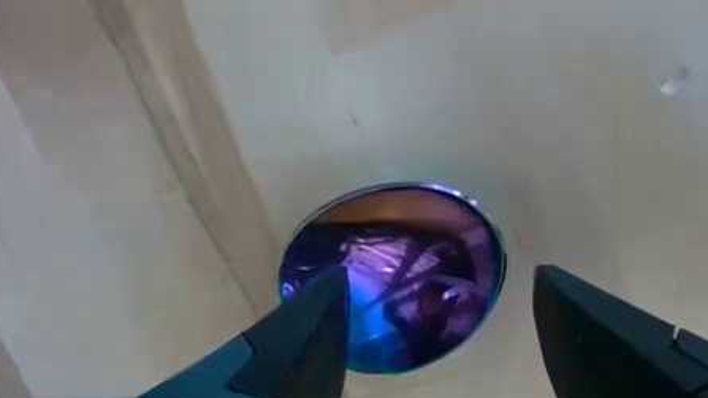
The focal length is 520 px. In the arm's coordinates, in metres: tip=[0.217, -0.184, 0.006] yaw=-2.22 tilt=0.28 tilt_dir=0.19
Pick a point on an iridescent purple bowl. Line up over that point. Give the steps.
Iridescent purple bowl: at (409, 233)
Spot straight below the gripper: (455, 284)
Gap right in the picture ≈ -0.011 m
Gap up in the picture ≈ 0.011 m
Picture right, in the arm's axes = (cos(yaw), sin(yaw)) = (cos(-2.22), sin(-2.22)) = (-0.605, -0.797)
Picture up, in the arm's axes = (-sin(yaw), cos(yaw)) = (0.797, -0.605)
Move = gap right × picture right + gap up × picture up = -0.011 × (-0.605, -0.797) + 0.011 × (0.797, -0.605) = (0.015, 0.002) m
Target = tip + move = (0.217, -0.184) + (0.015, 0.002) = (0.232, -0.182) m
Distance to move = √(0.015² + 0.002²) = 0.015 m
Already lined up (within 0.02 m)? 0.015 < 0.02, so yes
